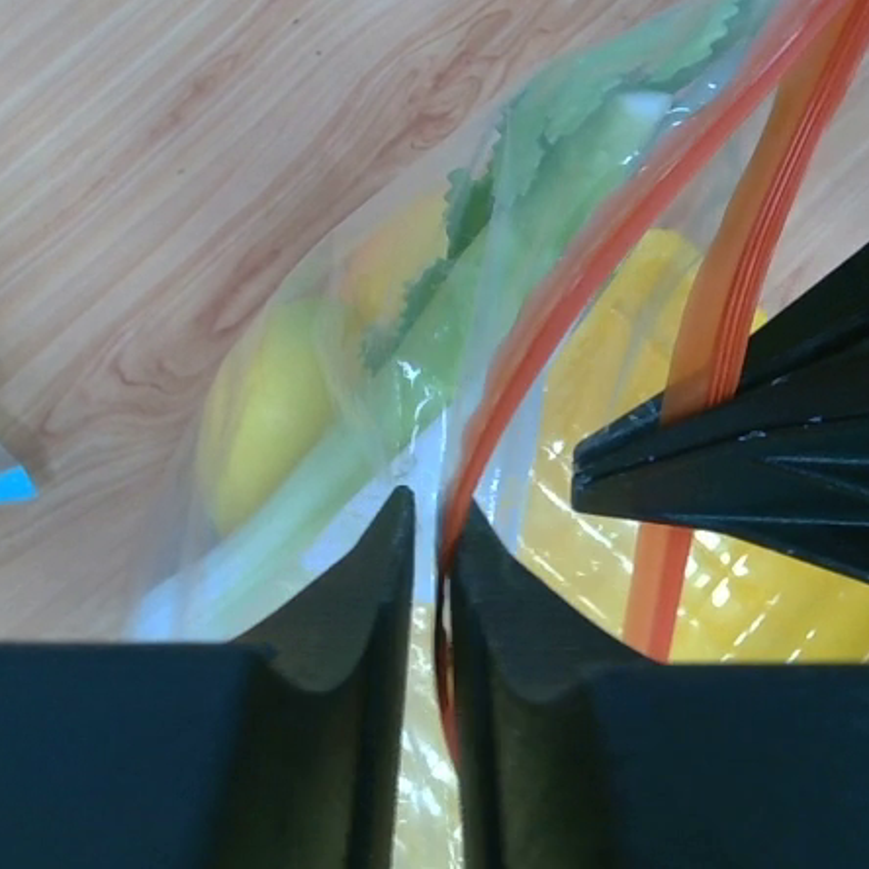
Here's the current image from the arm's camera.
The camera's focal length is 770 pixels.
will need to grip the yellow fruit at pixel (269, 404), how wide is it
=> It's about 2.1 in across.
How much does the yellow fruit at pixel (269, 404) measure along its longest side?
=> 4.0 in end to end.
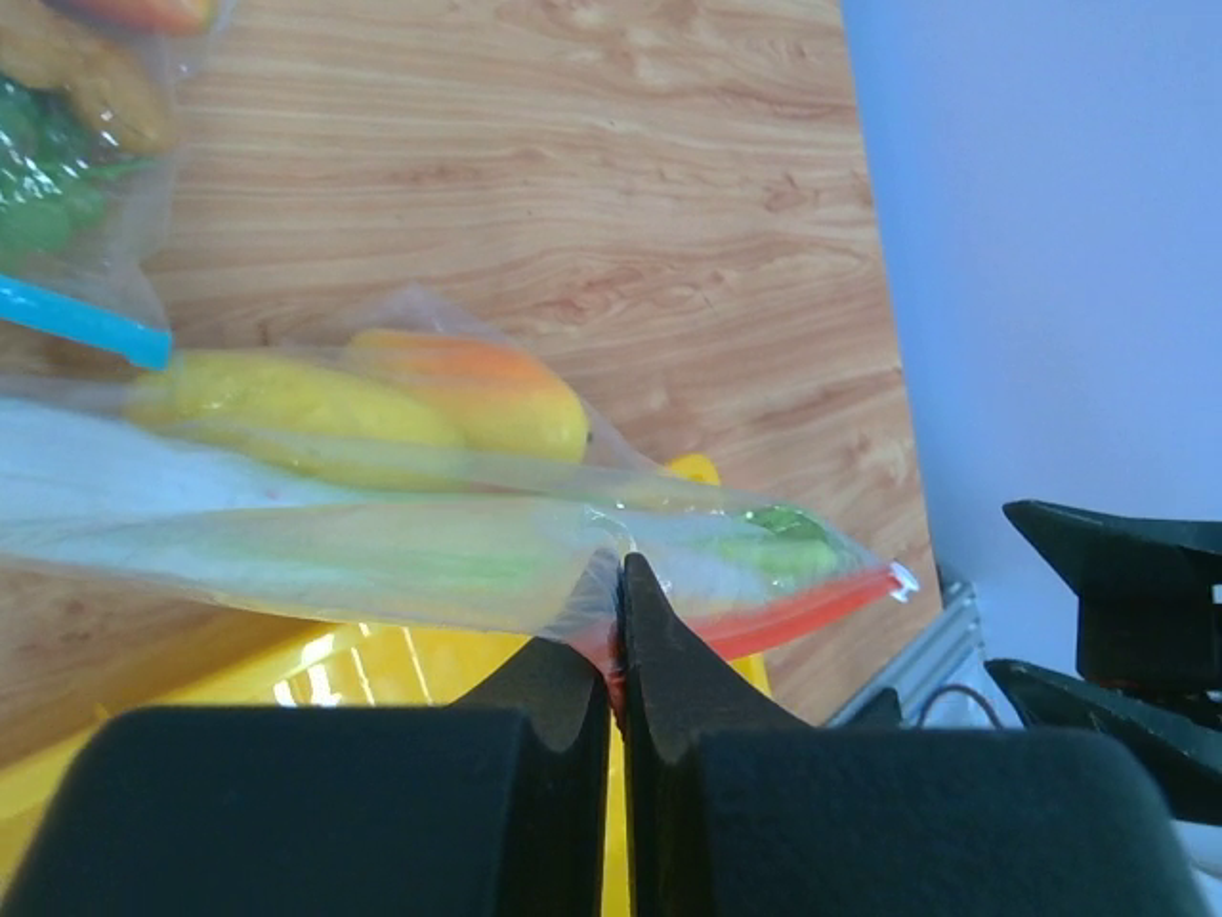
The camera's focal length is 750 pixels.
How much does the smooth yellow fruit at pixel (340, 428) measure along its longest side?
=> 4.6 in end to end.
